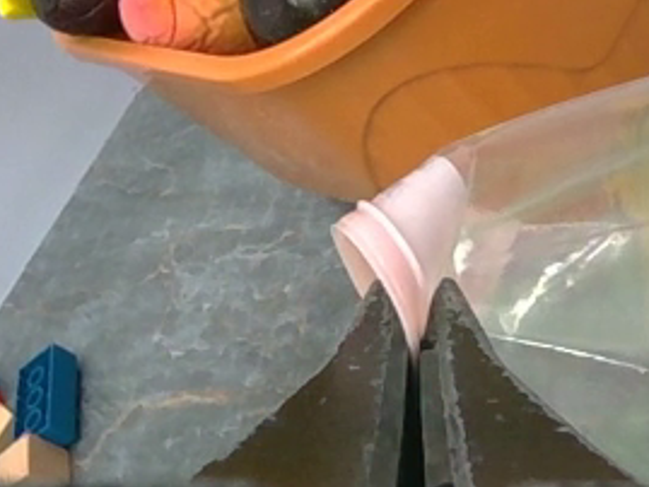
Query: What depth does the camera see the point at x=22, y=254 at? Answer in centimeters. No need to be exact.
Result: 86cm
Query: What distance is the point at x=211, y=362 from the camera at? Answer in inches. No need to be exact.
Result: 23in
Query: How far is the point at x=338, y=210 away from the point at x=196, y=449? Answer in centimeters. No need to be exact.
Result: 14cm
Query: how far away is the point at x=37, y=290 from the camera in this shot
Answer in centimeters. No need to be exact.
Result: 75cm
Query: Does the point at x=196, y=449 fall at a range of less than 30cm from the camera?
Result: no
